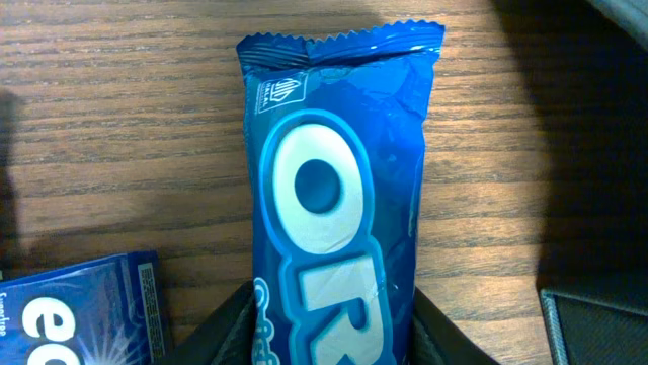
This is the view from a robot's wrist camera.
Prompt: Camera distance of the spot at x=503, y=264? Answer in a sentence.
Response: By my estimate, the spot at x=503, y=264 is 0.115 m from the camera.

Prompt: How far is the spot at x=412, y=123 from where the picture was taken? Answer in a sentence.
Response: The range from the camera to the spot at x=412, y=123 is 0.075 m.

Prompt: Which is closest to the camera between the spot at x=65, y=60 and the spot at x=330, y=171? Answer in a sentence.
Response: Comparing the spot at x=65, y=60 with the spot at x=330, y=171, the nearer to the camera is the spot at x=330, y=171.

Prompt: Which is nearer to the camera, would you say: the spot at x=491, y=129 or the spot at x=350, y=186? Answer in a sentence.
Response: Of the spot at x=491, y=129 and the spot at x=350, y=186, nearest the camera position is the spot at x=350, y=186.

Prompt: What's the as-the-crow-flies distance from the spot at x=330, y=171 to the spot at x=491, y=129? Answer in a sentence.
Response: Measured point to point, the spot at x=330, y=171 and the spot at x=491, y=129 are 0.080 m apart.

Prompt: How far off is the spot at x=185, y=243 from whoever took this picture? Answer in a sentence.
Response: The distance from the camera to the spot at x=185, y=243 is 0.104 m.

